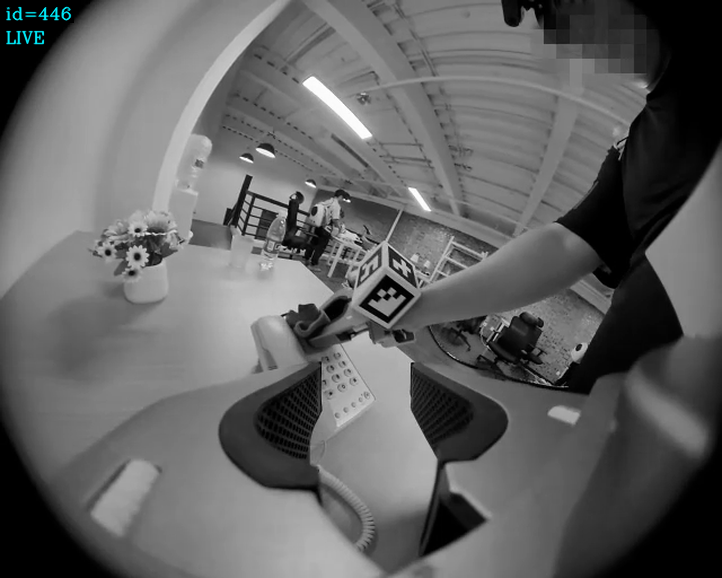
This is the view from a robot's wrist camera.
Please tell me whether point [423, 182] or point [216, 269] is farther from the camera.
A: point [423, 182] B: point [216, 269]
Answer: A: point [423, 182]
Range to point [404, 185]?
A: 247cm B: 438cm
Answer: B: 438cm
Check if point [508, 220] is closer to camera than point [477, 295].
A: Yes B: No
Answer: B: No
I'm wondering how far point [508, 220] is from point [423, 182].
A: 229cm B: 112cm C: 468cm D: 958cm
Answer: A: 229cm
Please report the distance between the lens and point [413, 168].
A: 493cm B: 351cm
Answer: B: 351cm
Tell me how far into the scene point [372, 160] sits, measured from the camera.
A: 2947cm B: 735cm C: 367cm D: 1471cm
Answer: C: 367cm
